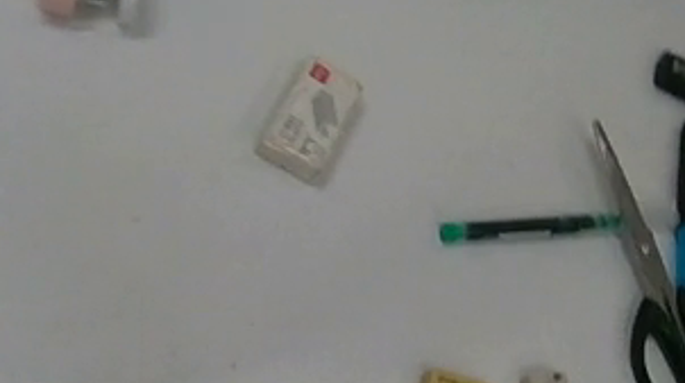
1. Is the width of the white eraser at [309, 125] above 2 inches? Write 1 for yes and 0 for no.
0
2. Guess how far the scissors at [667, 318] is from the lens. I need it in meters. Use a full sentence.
The scissors at [667, 318] has a depth from the camera of 0.446 meters.
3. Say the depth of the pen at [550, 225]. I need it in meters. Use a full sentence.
The camera is separated from the pen at [550, 225] by 0.439 meters.
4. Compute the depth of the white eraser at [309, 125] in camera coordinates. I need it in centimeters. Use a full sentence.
From where the picture was taken, the white eraser at [309, 125] is about 39.7 centimeters away.
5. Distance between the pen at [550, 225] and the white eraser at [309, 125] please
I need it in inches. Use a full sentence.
Measured in 3D, the distance from the pen at [550, 225] to the white eraser at [309, 125] is 5.1 inches.
